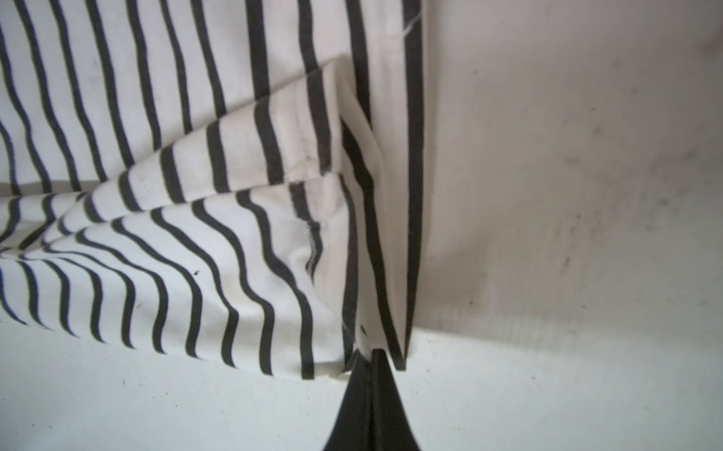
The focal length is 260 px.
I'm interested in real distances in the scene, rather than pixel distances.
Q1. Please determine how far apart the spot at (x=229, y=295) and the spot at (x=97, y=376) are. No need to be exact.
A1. Roughly 13 cm.

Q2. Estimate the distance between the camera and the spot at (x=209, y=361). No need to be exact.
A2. 14 cm.

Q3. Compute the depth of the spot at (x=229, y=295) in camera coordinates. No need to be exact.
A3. 12 cm, roughly.

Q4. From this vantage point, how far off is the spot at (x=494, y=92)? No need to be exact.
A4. Depth: 8 cm.

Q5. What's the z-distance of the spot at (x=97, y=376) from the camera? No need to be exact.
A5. It's about 17 cm away.

